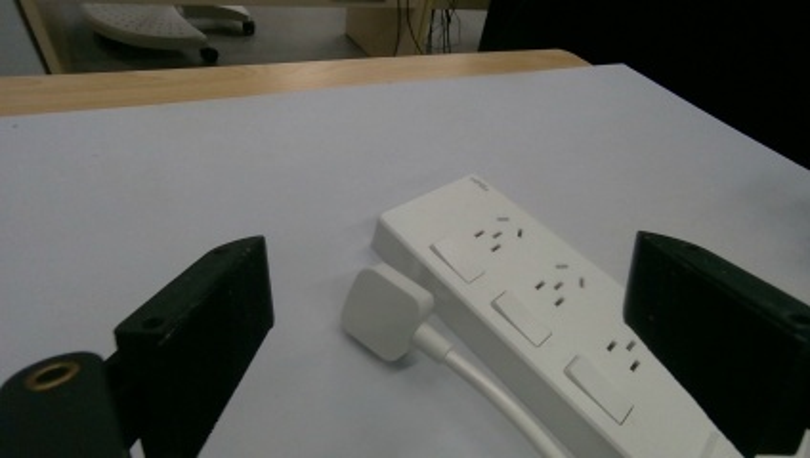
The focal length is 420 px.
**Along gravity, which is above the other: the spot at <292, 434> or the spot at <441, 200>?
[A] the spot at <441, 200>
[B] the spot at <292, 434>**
[A] the spot at <441, 200>

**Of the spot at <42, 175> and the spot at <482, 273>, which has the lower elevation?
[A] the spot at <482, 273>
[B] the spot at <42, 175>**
[B] the spot at <42, 175>

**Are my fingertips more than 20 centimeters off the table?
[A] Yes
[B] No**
[B] No

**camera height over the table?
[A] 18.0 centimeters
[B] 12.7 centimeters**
[A] 18.0 centimeters

